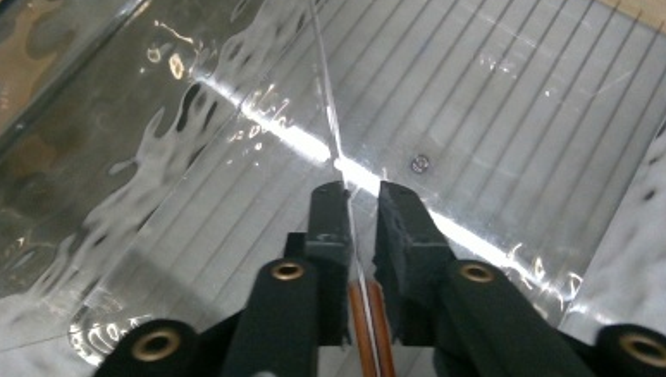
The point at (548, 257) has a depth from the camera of 14.7 cm.
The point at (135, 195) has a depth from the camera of 14.5 cm.
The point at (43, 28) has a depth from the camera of 8.4 cm.
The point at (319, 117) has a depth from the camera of 15.5 cm.
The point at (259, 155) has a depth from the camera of 15.0 cm.
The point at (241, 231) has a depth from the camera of 14.4 cm.
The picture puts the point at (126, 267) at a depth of 14.0 cm.
